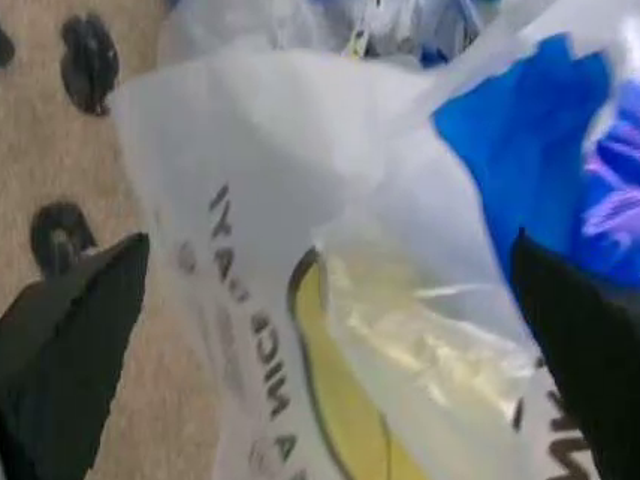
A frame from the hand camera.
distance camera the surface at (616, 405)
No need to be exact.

9 centimeters

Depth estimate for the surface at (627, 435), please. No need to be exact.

9 centimeters

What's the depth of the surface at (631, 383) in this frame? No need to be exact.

9 centimeters

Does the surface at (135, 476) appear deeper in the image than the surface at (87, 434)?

yes

